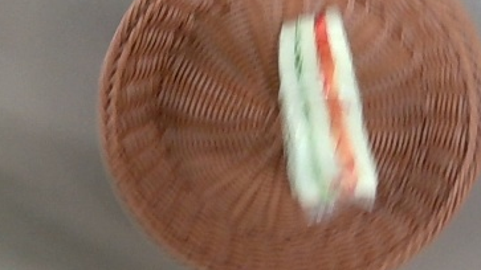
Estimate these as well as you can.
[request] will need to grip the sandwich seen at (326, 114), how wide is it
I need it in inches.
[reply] 2.1 inches
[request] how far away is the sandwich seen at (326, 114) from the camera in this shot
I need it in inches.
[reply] 13.4 inches
